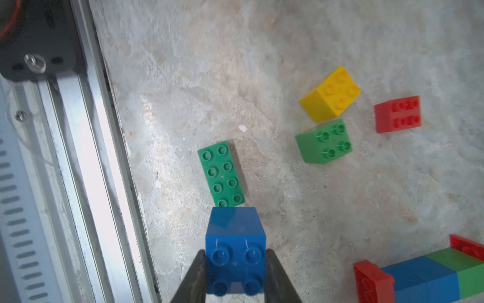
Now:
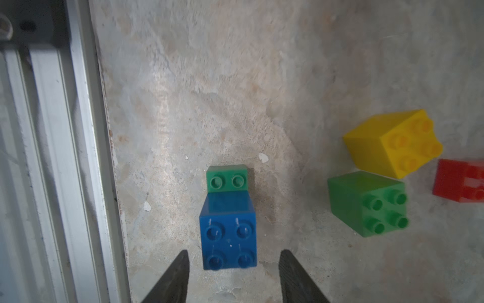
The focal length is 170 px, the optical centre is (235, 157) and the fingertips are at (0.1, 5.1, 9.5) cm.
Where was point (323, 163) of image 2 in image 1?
[288, 124]
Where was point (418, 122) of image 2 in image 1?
[339, 73]
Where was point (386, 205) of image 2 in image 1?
[332, 135]
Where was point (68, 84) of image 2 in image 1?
[87, 99]
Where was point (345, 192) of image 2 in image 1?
[305, 137]
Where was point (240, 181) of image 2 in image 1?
[224, 150]
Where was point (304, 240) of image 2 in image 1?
[288, 189]
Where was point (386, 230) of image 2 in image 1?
[337, 155]
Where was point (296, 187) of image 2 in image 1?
[273, 146]
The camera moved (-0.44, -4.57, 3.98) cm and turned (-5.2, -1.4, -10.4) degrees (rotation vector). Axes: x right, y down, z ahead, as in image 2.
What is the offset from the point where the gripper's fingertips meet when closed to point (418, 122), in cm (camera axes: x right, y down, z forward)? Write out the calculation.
In image 1: (339, 73)
Lens distortion: small
Corrected for the turn = (339, 73) rotated by (5.2, 1.4, 10.4) degrees = (366, 74)
Disparity in x = 366 - 418 = -52 px
Pixels from centre = 366 - 235 = 131 px
Depth = (focal length · move right - pixels from centre · move ahead) / disparity = (170 · (-0.44) - 131 · 3.98) / (-52) = (-74.8 - 521.38) / (-52) = -596.18 / (-52) = 11.5 cm
Right of the camera = (x - centre x) · depth / focal length = (418 - 235) · 11.5 / 170 = 12.4 cm
Down from the camera = (y - centre y) · depth / focal length = (122 - 157) · 11.5 / 170 = -2.4 cm
Offset = (right, down, depth) - fingertips = (12.4, -2.4, 11.5) - (0.1, 5.1, 9.5) = (12.3, -7.5, 2.0) cm
Between the fingers? no
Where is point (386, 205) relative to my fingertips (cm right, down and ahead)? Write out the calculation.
In image 1: (332, 135)
Lens distortion: small, but non-square pixels can throw off triangulation
Estimated depth ≈ 11.7 cm
Right of the camera ≈ 10.4 cm
Down from the camera ≈ 3.0 cm
Offset = (right, down, depth) - fingertips = (10.4, 3.0, 11.7) - (0.1, 5.1, 9.5) = (10.3, -2.1, 2.2) cm
Between the fingers? no
